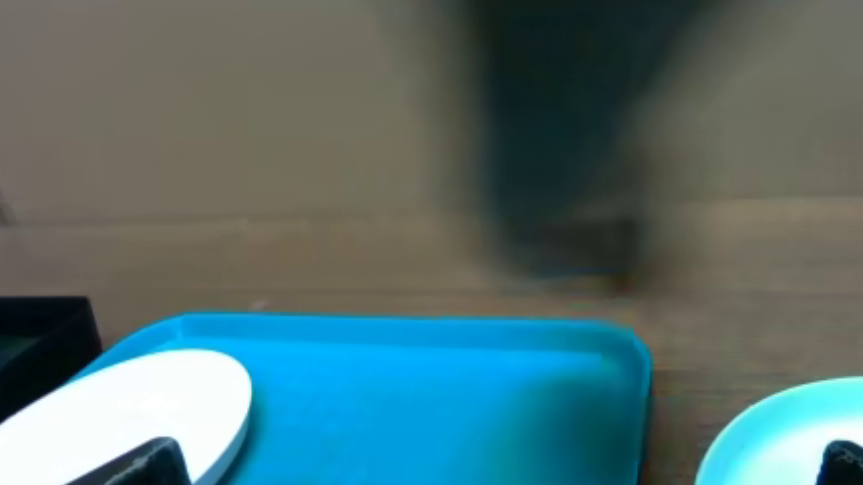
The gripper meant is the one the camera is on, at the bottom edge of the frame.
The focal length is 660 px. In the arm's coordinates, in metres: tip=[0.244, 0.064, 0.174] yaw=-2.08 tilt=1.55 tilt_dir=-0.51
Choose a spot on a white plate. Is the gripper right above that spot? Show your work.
White plate: at (171, 393)
Spot straight below the gripper: below the picture
Offset right in the picture ≈ -0.256 m
Offset up in the picture ≈ 0.281 m
Picture right, in the arm's axes = (cos(yaw), sin(yaw)) = (cos(-2.08), sin(-2.08)) = (-0.487, -0.873)
Picture up, in the arm's axes = (-sin(yaw), cos(yaw)) = (0.873, -0.487)
Move = offset right × picture right + offset up × picture up = -0.256 × (-0.487, -0.873) + 0.281 × (0.873, -0.487) = (0.370, 0.087) m
Target = tip + move = (0.244, 0.064) + (0.370, 0.087) = (0.614, 0.151) m
Distance to move = √(0.370² + 0.087²) = 0.380 m
Lined up (within 0.02 m)? 0.380 ≥ 0.02, so no
